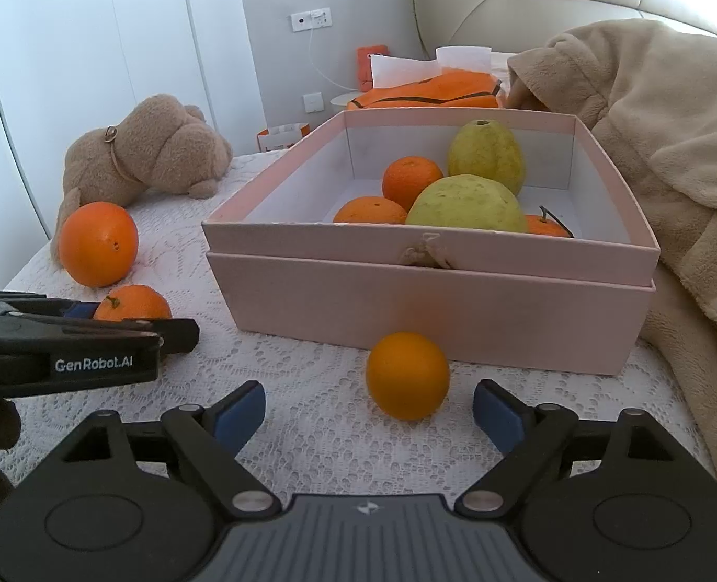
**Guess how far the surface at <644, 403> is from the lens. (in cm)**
13.5

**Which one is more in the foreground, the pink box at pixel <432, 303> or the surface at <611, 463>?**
surface at <611, 463>

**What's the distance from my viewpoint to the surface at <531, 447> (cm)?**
7.0

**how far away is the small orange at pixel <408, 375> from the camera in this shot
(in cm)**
13.9

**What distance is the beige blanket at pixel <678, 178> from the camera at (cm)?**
15.3

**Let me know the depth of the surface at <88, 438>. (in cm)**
6.6

